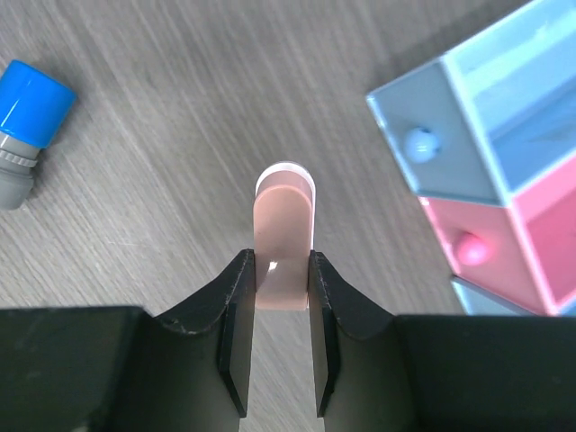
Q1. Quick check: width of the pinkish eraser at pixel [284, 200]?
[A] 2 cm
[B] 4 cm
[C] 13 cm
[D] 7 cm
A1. A

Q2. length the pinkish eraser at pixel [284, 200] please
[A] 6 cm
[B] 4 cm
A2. A

